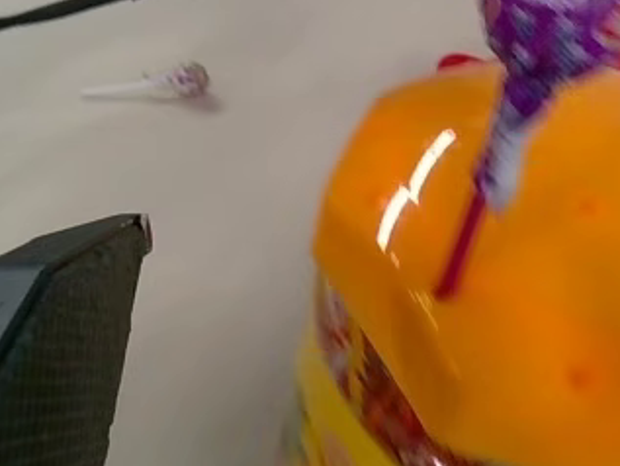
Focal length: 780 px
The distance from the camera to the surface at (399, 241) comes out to 156 mm.
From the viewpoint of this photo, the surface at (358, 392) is 171 mm away.
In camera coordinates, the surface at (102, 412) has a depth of 88 mm.
